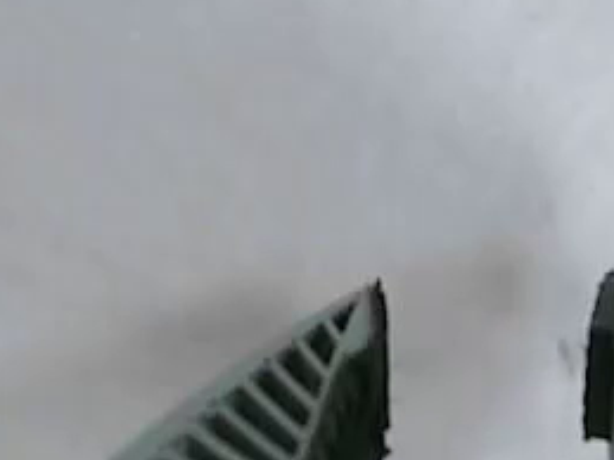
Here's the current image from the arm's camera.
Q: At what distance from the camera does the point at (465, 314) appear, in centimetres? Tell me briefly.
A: The distance between the lens and the point at (465, 314) is 13.7 centimetres.
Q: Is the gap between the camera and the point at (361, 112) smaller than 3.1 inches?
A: No.
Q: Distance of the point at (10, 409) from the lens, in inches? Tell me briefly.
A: From the viewpoint of this photo, the point at (10, 409) is 5.7 inches away.
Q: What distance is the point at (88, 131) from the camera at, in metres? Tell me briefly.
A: Along the camera's viewing axis, the point at (88, 131) is 0.140 metres out.
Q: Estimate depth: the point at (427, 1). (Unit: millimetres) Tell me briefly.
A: The distance between the lens and the point at (427, 1) is 134 millimetres.
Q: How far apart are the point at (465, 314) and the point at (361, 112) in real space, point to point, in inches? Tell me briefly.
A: Between the point at (465, 314) and the point at (361, 112), the distance is 1.1 inches.
